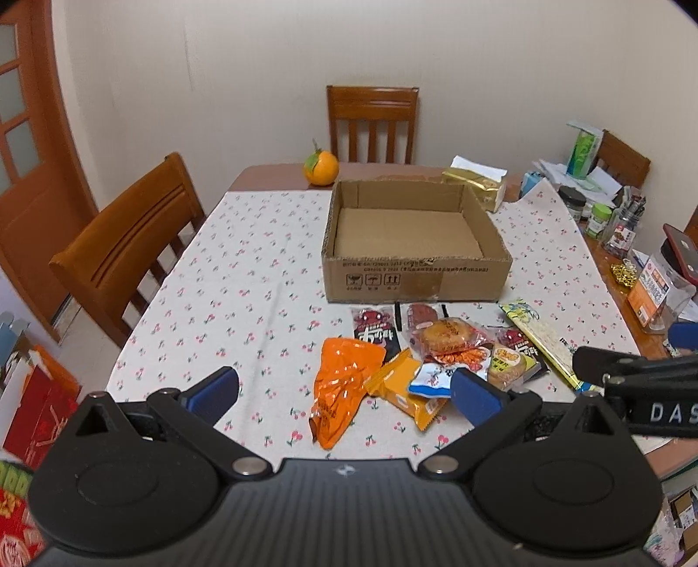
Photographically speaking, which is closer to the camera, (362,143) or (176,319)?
(176,319)

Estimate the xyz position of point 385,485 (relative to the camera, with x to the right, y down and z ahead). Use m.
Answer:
(0.008, 0.036, 0.054)

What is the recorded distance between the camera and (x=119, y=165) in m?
1.475

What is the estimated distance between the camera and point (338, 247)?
1.701 ft

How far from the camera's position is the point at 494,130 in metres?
1.277

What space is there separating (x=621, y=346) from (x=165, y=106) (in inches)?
74.88

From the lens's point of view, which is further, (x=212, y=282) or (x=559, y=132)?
(x=559, y=132)

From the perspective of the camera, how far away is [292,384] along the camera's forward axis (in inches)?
14.18

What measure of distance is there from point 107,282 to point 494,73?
1574 mm

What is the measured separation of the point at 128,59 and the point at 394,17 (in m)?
1.302

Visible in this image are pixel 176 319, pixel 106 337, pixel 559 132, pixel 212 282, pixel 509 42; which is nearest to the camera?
pixel 176 319

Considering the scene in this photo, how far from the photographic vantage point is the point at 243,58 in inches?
43.91

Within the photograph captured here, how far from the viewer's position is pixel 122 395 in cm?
33.3

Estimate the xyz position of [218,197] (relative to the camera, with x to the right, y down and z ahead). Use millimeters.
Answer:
(-689, -520, 1629)

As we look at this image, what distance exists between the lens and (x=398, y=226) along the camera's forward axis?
572 mm

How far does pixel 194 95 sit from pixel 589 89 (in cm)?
193.4

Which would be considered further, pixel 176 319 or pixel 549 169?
pixel 549 169

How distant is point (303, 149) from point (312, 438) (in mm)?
1405

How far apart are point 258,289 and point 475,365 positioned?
31.9 cm

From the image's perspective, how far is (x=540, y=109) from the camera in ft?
3.792

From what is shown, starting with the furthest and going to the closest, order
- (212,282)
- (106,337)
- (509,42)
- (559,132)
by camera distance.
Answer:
(106,337), (559,132), (509,42), (212,282)

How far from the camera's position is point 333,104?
1.211 m

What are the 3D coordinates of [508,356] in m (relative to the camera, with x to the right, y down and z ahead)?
(0.183, 0.071, 0.328)
